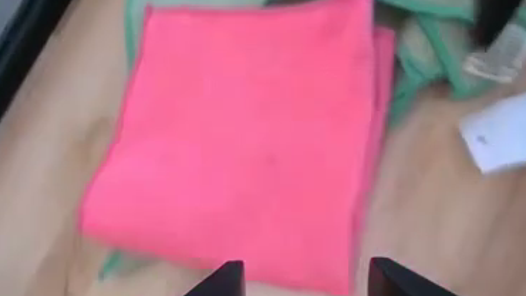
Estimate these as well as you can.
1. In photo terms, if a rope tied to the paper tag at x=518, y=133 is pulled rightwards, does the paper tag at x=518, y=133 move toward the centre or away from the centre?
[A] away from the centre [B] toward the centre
[A]
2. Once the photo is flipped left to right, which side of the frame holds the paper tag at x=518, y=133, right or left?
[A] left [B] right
[A]
